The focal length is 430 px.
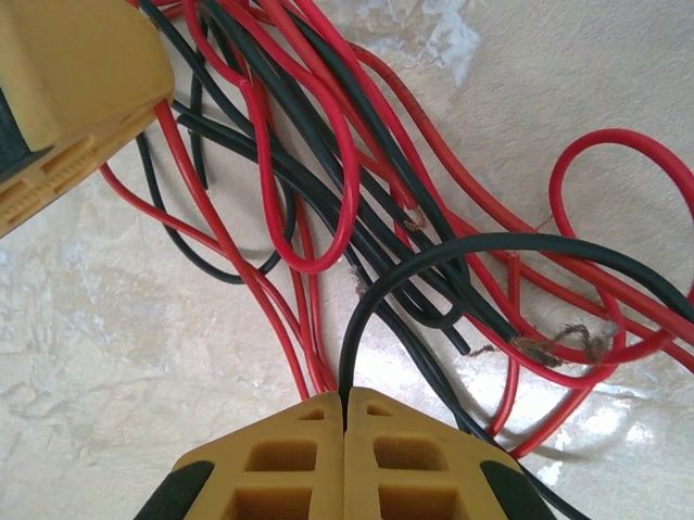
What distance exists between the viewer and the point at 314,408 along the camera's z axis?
0.083 metres

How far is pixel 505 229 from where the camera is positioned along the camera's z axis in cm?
12.3

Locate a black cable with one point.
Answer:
[456, 253]

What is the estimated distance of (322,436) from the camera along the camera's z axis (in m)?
0.072

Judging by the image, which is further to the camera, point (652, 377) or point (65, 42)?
point (652, 377)

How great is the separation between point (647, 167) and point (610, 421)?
7.1 cm

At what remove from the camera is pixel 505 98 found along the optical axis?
0.115m

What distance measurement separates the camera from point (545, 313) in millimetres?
123

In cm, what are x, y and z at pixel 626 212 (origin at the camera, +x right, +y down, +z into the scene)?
(7.3, -1.2, 11.1)

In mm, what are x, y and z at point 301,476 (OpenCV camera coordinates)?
(-6, 31, 61)

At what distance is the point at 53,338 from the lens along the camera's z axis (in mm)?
202

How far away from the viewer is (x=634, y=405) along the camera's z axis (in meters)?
0.119

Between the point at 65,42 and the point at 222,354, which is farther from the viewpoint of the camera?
the point at 222,354

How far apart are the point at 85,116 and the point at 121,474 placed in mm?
201

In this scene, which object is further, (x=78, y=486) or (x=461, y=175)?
(x=78, y=486)

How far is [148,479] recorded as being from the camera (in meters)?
0.199

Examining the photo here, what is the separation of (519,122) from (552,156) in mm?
13
